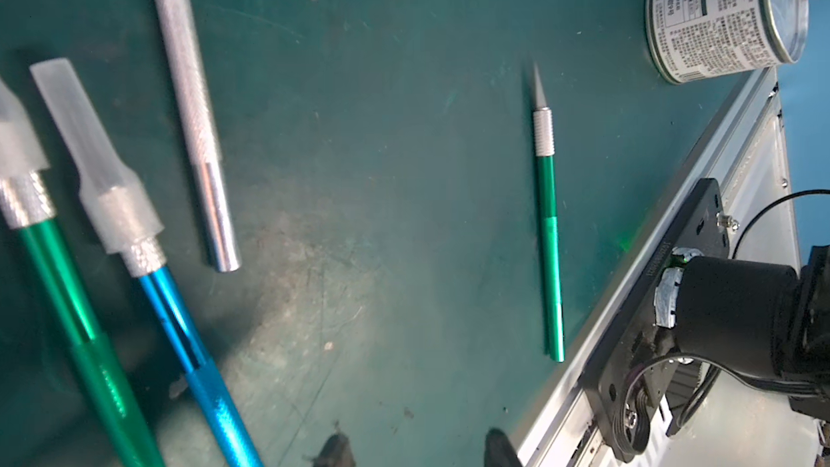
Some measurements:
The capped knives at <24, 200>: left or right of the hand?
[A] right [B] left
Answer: [B]
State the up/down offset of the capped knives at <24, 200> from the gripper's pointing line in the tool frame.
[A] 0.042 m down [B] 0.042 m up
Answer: [B]
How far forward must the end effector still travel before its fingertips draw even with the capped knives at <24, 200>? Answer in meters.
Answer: 0.020 m
